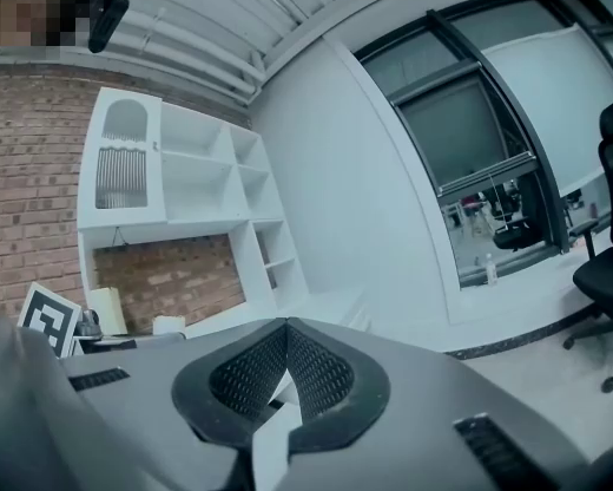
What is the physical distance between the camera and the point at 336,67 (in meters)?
0.961

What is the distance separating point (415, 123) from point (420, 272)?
104.5 centimetres

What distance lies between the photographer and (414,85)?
2.942 ft

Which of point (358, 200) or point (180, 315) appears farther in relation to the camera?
point (358, 200)

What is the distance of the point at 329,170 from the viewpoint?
3.732 feet

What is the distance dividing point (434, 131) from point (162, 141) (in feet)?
5.717

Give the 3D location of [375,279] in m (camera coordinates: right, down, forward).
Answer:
(0.440, 0.218, 1.108)

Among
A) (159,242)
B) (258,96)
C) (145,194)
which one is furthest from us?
(258,96)

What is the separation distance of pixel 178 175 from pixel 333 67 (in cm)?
133.5

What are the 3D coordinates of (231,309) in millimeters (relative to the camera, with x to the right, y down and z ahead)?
(-401, 356, 902)

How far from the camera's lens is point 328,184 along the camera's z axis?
1160 millimetres

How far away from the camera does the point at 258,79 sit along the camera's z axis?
104.2cm

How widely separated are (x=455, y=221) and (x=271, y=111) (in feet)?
5.549

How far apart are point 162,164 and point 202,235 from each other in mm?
401

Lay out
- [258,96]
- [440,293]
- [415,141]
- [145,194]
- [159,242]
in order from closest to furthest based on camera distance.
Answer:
[145,194], [159,242], [440,293], [415,141], [258,96]

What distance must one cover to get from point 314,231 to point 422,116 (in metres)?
1.188

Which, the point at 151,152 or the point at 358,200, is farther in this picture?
the point at 358,200

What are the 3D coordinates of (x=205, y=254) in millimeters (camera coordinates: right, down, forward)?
(-549, 56, 890)

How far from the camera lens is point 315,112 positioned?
1109 mm

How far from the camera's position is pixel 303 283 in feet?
3.507

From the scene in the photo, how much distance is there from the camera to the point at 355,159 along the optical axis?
3.435 ft

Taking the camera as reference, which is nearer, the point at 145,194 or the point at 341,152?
the point at 145,194

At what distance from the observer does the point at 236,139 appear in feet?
3.177
